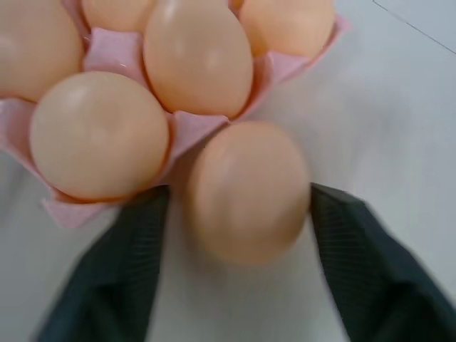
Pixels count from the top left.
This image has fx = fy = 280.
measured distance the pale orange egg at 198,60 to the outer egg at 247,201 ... 1.8 inches
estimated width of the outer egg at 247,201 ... 1.5 inches
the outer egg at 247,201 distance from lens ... 3.1 inches
